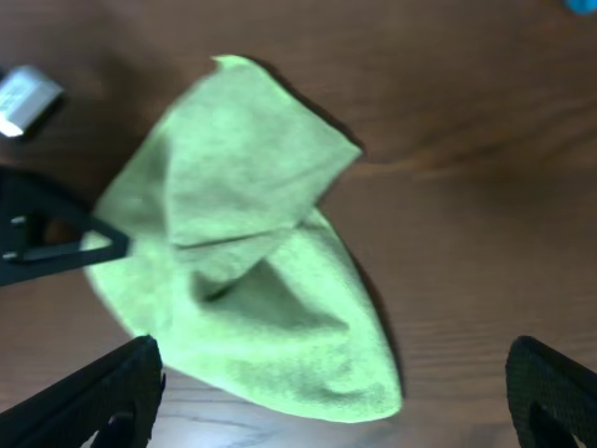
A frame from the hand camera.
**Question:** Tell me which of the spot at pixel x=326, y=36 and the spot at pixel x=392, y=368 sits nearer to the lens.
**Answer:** spot at pixel x=392, y=368

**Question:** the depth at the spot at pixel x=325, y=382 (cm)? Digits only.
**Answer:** 29.2

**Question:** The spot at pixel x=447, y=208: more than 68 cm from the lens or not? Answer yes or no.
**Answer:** No

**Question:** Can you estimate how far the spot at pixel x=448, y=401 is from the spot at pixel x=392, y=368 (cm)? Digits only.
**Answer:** 4.4

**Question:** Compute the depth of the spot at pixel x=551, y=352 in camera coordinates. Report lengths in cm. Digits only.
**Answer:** 7.8

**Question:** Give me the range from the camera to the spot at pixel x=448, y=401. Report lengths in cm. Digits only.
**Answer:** 27.5

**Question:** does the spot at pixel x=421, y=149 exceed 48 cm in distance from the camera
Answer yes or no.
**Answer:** No

